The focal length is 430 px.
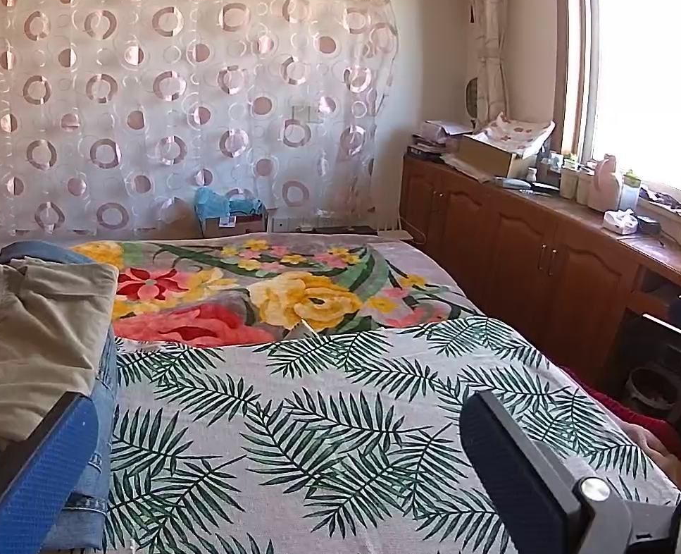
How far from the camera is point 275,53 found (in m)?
1.88

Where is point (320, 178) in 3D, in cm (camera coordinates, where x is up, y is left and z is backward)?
(50.1, 9.8, -219.1)

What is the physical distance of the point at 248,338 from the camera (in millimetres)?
969

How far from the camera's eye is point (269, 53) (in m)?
1.87

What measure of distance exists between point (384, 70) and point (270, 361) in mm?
2030

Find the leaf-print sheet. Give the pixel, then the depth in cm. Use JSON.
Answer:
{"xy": [324, 474], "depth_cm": 33.4}

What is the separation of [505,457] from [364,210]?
2301 mm

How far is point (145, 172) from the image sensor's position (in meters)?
1.87

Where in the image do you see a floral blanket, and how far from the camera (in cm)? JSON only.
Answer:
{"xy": [260, 290], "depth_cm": 117.1}

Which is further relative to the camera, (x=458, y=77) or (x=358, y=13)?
(x=458, y=77)

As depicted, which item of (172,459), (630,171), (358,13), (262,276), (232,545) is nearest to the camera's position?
(232,545)

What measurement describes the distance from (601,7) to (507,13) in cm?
53.7

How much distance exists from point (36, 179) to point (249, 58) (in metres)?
1.18

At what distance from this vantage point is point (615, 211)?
1.44 metres

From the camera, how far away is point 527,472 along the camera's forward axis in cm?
7.4

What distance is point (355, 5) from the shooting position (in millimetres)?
1910

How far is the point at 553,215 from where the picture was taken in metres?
1.50

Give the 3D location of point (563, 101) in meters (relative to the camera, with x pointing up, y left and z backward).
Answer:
(0.817, -1.089, -1.763)

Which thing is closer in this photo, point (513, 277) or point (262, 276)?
point (262, 276)
